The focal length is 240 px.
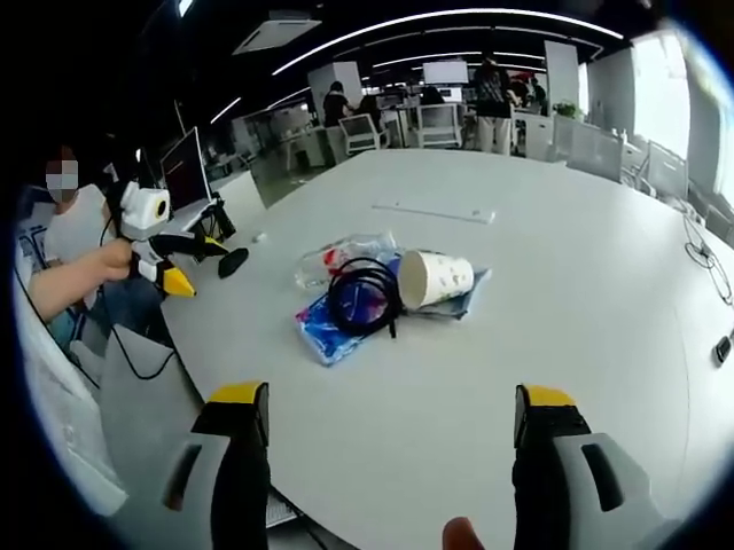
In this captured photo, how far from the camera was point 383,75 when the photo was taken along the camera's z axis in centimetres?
264.5

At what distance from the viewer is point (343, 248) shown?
1.192ft

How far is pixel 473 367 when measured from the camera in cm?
25.8

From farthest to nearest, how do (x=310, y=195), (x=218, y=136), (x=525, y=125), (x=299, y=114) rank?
1. (x=299, y=114)
2. (x=218, y=136)
3. (x=525, y=125)
4. (x=310, y=195)

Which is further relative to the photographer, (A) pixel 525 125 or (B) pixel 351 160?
(A) pixel 525 125

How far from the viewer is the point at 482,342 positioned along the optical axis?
0.917 feet

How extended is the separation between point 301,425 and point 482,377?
219 millimetres

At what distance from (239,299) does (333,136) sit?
3406 mm

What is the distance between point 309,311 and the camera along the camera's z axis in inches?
13.89

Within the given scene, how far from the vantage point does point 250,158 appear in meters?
4.186

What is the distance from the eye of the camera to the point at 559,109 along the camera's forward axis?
193.2 cm

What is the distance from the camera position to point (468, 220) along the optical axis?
19.10 inches

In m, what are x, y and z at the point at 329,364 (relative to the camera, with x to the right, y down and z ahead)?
(-0.073, 0.109, 0.293)

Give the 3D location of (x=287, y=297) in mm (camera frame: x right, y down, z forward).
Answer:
(-176, 29, 405)

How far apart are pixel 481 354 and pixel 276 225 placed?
0.630 m

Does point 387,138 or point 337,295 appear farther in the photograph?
point 387,138

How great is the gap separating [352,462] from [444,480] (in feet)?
0.315
